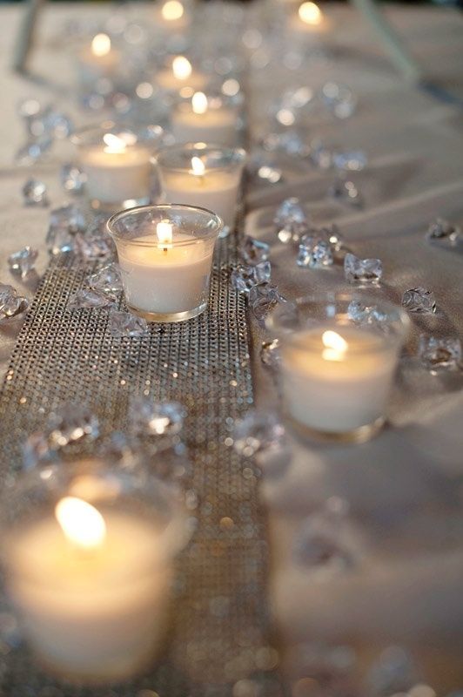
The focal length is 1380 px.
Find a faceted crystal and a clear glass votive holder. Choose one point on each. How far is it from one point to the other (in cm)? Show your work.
Faceted crystal: pixel (156, 416), depth ≈ 60.4 cm
Clear glass votive holder: pixel (338, 362), depth ≈ 58.7 cm
Gap across the image ≈ 8.2 cm
Depth gap = 60.4 - 58.7 = 1.7 cm
Distance = √(gap across the image² + depth gap²) = √(8.2² + 1.7²) = 8.4 cm
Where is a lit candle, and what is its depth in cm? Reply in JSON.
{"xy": [91, 587], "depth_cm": 48.0}
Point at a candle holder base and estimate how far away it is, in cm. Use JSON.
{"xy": [338, 435], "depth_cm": 59.6}
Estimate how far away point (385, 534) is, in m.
0.547
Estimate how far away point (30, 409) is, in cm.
62.1
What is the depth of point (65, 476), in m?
0.522
